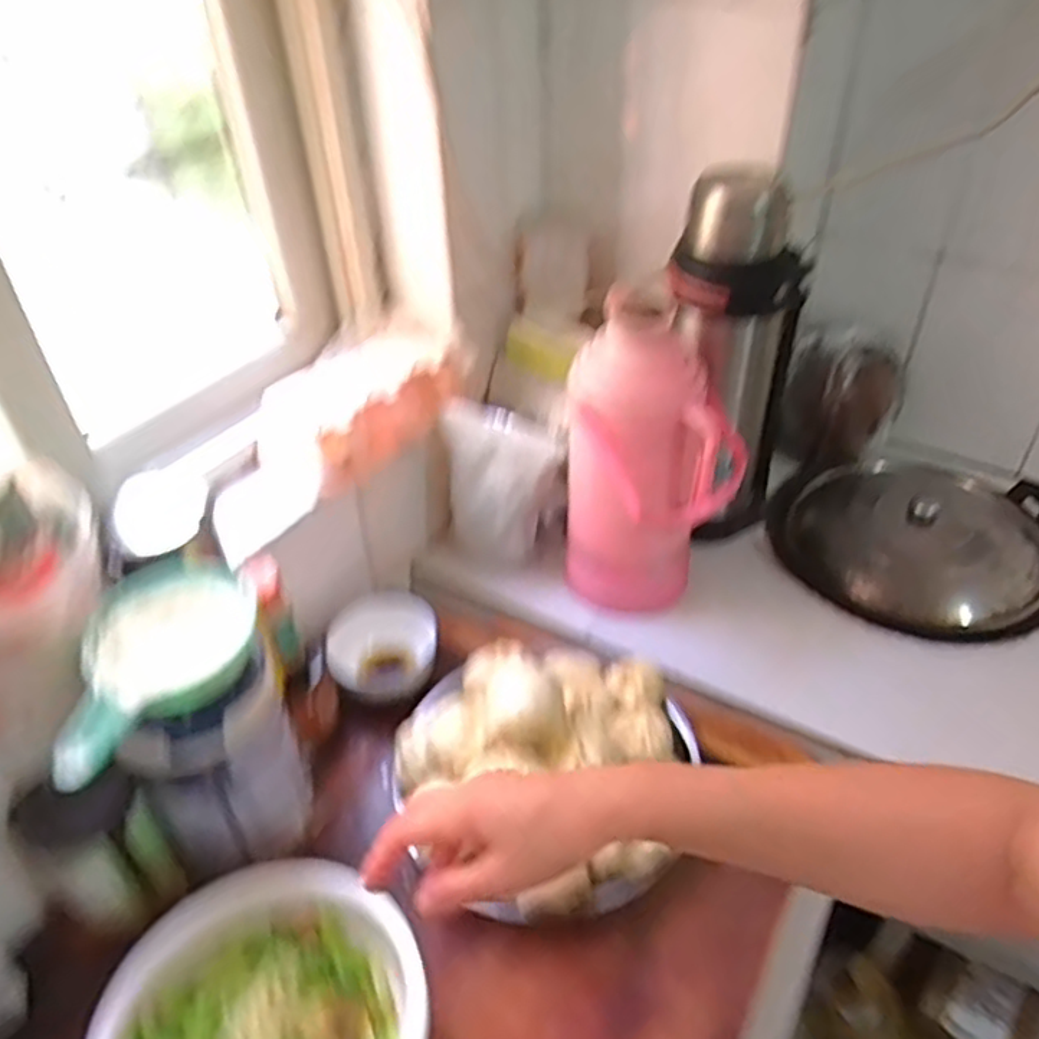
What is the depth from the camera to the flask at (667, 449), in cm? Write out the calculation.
Opposite edges: (646, 289), (650, 613)
True size across the view ~ 35.2 cm
Size in pixels = sqrt((650 - 646)**2 + (613 - 289)**2) = 324 px
Focal length ~ 820 px
Distance = focal length * true size / size in pixels = 820 * 35.2 / 324 = 89.1 cm
